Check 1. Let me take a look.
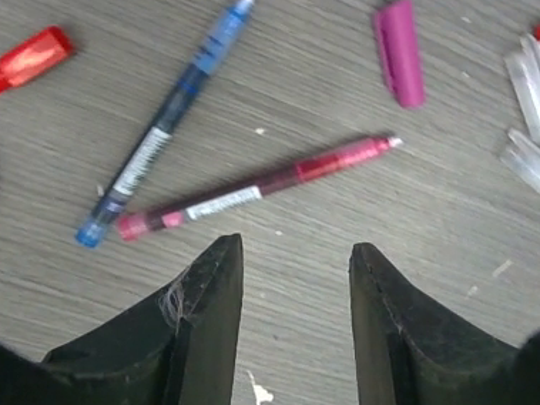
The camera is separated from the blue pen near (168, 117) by 0.213 m.
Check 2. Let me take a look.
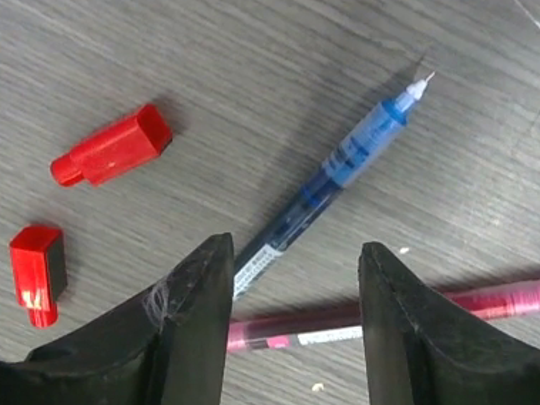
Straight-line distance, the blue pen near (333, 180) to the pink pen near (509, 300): 0.065 m.
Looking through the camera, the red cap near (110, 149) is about 0.149 m away.
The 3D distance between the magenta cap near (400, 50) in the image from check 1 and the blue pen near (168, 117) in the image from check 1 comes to 0.092 m.
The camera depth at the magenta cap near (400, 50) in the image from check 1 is 0.211 m.
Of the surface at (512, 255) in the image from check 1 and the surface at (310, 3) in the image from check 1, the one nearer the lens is the surface at (310, 3) in the image from check 1.
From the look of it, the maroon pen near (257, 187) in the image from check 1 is 0.226 m from the camera.
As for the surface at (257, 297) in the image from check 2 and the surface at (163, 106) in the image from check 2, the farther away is the surface at (257, 297) in the image from check 2.
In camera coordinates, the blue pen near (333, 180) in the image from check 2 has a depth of 0.149 m.
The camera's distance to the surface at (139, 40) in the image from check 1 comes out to 0.211 m.
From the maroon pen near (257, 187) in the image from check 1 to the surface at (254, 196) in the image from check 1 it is 0.004 m.
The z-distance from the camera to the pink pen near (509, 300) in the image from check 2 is 0.162 m.
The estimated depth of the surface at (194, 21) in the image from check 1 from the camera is 0.210 m.
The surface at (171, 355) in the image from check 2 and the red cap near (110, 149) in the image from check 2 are 0.082 m apart.
